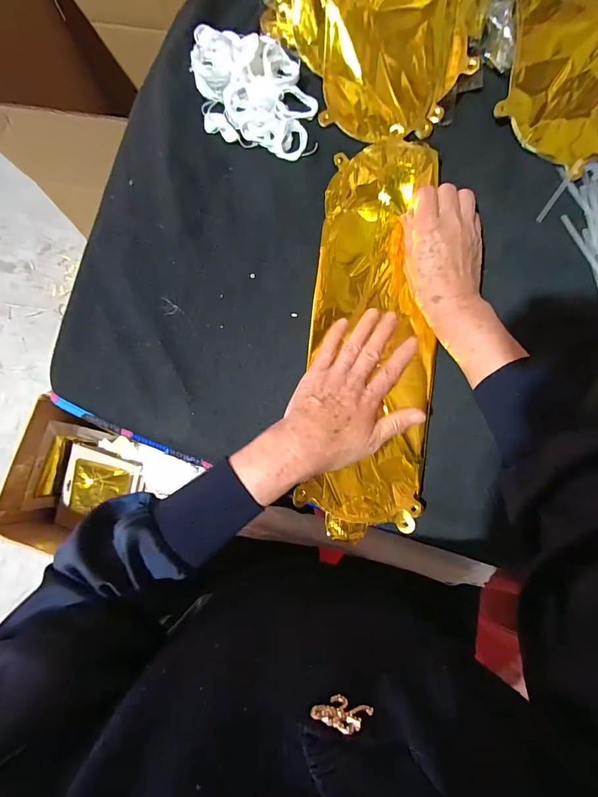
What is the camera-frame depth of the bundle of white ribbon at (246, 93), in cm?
41.1
